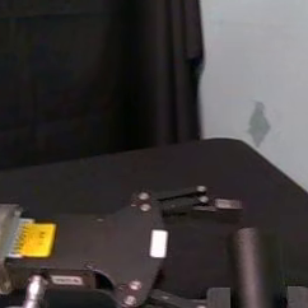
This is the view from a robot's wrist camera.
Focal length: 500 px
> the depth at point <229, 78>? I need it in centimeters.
83.3cm
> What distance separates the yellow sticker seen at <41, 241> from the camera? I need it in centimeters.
32.4cm
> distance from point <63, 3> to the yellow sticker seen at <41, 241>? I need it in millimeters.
611mm
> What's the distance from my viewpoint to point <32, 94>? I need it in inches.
34.2in
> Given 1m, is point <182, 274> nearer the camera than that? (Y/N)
Y
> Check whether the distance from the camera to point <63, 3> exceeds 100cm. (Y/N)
N
